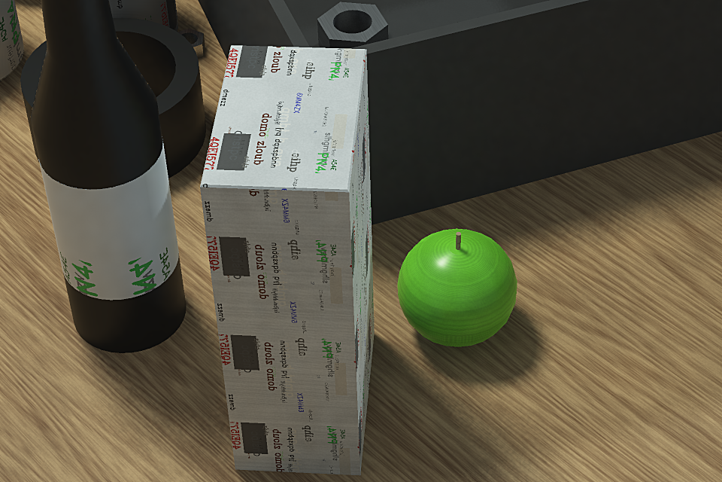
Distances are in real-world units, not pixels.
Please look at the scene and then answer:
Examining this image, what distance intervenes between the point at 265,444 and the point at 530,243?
0.684 ft

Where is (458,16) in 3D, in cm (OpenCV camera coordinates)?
(6.2, -14.3, 104.9)

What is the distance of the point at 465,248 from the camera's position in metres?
0.823

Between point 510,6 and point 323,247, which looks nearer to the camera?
point 323,247

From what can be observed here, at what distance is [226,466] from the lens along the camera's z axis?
0.799 metres

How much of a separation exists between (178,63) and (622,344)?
303mm

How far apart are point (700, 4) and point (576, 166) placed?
11.7 centimetres

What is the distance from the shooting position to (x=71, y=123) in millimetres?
752

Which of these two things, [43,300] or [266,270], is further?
[43,300]

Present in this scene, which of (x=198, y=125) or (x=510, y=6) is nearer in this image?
(x=198, y=125)

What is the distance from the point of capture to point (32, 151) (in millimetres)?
970

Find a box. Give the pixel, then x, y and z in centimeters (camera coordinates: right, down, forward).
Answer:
(292,255), at (-2.9, 0.6, 69.1)

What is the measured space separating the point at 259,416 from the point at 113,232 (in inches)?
4.54

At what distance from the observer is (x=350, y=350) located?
0.730 meters

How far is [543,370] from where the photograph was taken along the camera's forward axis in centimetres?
83.8

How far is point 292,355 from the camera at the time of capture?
0.735 metres

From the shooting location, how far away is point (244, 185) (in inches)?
26.23

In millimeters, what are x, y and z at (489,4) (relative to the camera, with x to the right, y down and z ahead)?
(83, -152, 1058)
